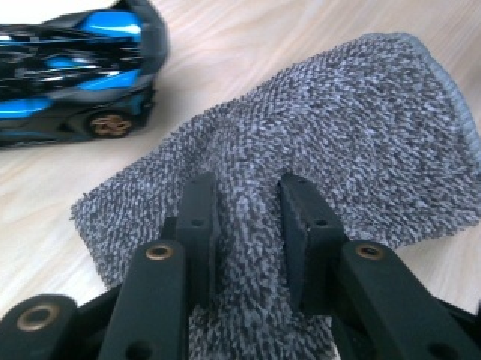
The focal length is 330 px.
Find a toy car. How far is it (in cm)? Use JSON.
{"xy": [5, 86], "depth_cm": 14.2}
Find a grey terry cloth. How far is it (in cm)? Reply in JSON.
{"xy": [356, 122], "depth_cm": 9.3}
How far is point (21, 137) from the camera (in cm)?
15.3
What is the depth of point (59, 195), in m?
0.15
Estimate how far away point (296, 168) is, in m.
0.09
